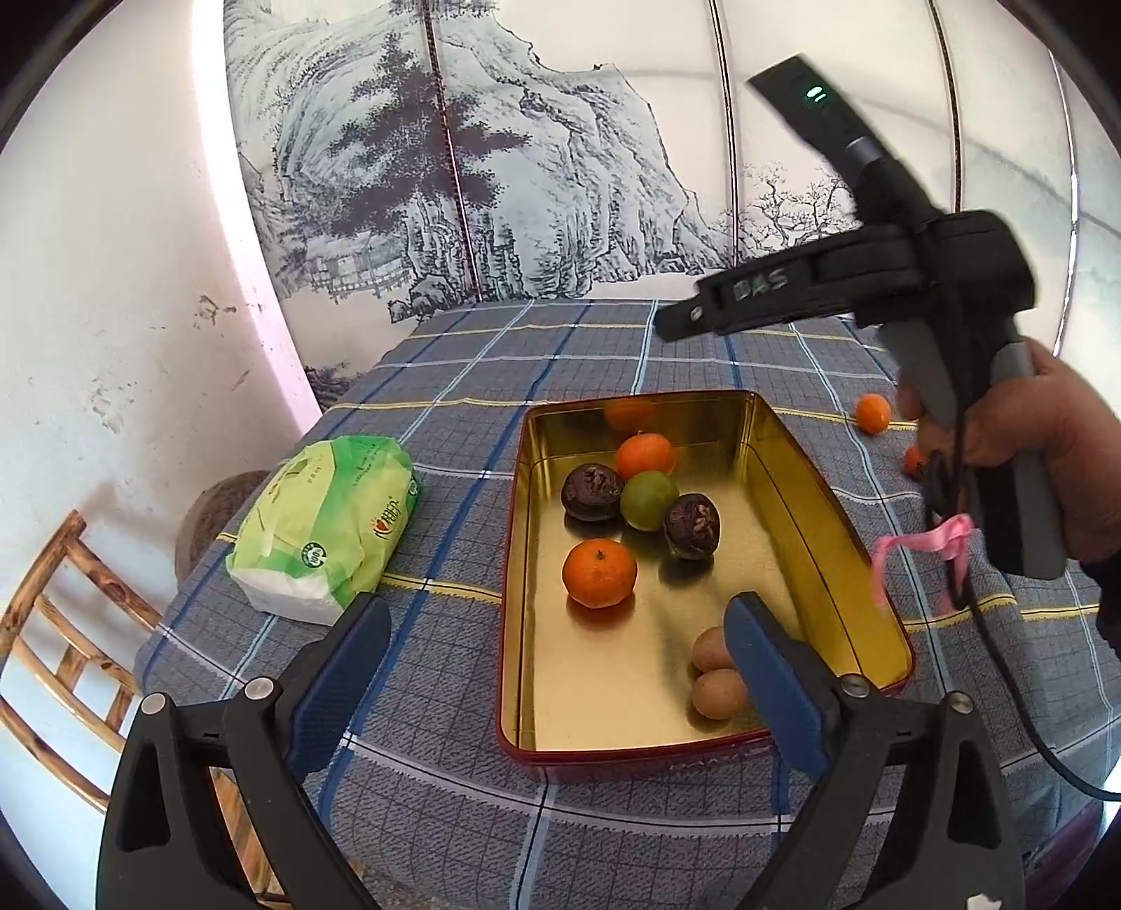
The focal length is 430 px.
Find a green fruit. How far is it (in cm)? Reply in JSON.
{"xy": [648, 494], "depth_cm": 24.8}
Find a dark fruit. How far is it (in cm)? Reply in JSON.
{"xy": [691, 523], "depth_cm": 22.8}
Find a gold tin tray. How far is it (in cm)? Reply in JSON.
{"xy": [593, 687], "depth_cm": 19.3}
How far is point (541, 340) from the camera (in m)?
0.547
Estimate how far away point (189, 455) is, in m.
0.670
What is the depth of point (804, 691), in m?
0.064
